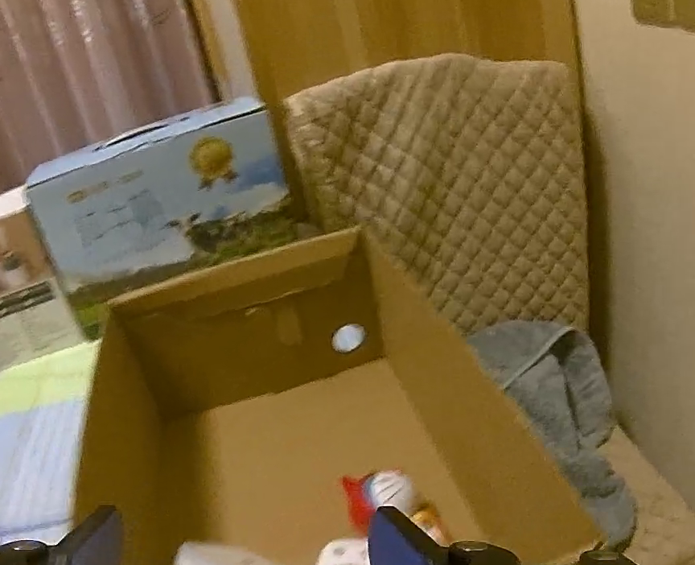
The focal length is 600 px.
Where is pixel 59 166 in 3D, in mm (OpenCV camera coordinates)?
(-318, -141, 616)

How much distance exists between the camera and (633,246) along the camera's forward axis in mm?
879

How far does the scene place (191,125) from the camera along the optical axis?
0.622 metres

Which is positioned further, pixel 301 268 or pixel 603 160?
pixel 603 160

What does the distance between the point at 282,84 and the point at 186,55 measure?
84.0cm

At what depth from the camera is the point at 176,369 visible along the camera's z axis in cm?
48.6

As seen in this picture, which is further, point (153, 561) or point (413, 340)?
point (413, 340)

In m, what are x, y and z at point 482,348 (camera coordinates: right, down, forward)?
(0.196, 0.090, 0.856)

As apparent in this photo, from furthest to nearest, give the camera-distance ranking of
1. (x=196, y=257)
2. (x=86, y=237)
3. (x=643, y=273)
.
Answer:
1. (x=643, y=273)
2. (x=196, y=257)
3. (x=86, y=237)

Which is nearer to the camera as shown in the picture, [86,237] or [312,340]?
[312,340]

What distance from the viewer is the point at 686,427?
81.8 centimetres

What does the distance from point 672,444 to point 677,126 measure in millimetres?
494

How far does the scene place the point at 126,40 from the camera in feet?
4.648

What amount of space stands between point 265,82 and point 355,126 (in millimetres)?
132

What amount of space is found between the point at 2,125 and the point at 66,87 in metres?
0.219

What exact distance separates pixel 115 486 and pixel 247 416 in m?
0.183

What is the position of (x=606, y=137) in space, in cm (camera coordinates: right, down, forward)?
(41.1, -23.6, 86.8)

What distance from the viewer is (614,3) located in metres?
0.735

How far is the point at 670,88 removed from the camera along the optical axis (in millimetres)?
693

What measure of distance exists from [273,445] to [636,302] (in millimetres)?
698

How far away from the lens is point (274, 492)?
1.373ft

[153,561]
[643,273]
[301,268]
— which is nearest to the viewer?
[153,561]

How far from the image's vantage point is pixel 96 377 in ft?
1.173
